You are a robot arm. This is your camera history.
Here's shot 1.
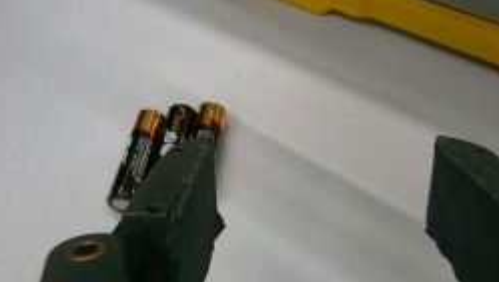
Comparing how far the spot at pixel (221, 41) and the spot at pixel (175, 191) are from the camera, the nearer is the spot at pixel (175, 191).
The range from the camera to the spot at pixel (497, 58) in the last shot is 0.209 metres.
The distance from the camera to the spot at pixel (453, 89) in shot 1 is 0.213 metres.
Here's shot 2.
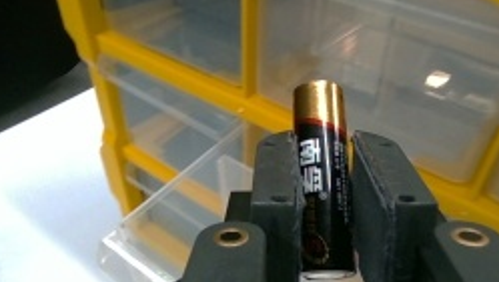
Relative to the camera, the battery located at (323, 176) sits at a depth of 0.104 metres.
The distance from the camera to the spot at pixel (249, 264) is 0.063 metres.
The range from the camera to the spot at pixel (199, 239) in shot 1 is 0.086 metres.
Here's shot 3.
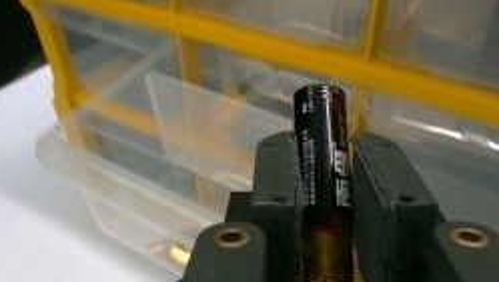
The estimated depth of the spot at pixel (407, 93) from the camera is 0.213 metres.
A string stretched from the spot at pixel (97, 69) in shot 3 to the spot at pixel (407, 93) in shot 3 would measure 0.239 metres.
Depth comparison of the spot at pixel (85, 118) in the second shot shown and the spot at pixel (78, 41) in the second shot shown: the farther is the spot at pixel (85, 118) in the second shot shown.
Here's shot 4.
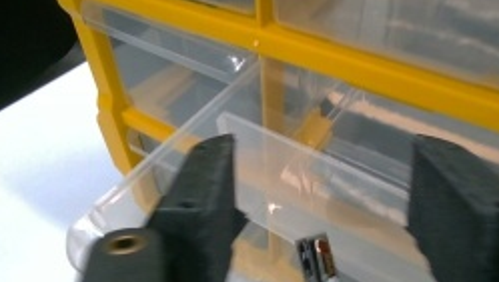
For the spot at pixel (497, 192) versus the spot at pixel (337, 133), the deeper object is the spot at pixel (337, 133).
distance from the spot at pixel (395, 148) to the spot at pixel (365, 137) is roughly 0.016 metres
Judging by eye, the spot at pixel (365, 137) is 0.203 metres from the camera.
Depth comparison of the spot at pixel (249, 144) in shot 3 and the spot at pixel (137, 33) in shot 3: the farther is the spot at pixel (137, 33) in shot 3.
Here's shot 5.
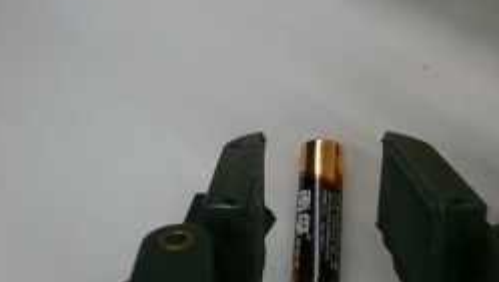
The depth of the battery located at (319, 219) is 0.128 metres.
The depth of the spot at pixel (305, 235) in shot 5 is 0.127 metres.
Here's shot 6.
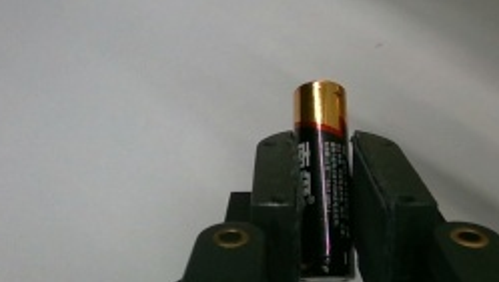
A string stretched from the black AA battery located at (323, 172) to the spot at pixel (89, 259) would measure 0.095 metres.
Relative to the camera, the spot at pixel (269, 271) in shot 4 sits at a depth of 0.321 metres.
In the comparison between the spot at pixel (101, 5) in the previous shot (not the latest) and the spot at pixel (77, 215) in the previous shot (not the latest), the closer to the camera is the spot at pixel (77, 215) in the previous shot (not the latest).
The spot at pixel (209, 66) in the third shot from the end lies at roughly 0.214 metres from the camera.
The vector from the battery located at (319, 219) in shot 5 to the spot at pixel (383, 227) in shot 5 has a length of 0.021 metres.
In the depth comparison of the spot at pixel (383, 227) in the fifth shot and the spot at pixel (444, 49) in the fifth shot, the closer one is the spot at pixel (383, 227) in the fifth shot.
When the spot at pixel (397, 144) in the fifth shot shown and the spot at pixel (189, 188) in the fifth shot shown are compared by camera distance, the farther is the spot at pixel (189, 188) in the fifth shot shown.
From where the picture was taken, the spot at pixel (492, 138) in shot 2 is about 0.162 metres away.
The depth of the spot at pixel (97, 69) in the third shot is 0.347 metres.
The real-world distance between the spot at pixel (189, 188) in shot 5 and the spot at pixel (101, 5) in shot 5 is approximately 0.103 metres.
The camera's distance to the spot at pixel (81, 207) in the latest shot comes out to 0.155 metres.
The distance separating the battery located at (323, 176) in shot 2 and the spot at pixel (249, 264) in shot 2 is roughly 0.046 metres.
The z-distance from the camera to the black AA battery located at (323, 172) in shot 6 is 0.086 metres.
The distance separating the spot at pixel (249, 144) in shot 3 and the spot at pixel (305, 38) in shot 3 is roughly 0.066 metres.
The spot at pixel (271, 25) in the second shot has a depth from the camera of 0.203 metres.
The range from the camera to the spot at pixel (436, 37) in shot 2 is 0.156 metres.
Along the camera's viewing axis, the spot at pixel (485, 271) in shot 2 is 0.059 metres out.
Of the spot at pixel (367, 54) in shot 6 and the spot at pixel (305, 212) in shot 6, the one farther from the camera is the spot at pixel (367, 54) in shot 6.
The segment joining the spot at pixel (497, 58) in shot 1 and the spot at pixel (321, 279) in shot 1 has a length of 0.144 metres.
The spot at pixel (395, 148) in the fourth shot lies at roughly 0.194 metres from the camera.
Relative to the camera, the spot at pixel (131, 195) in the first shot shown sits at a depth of 0.183 metres.
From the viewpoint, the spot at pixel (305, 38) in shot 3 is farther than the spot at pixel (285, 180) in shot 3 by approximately 0.156 metres.
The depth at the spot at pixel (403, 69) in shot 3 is 0.213 metres.
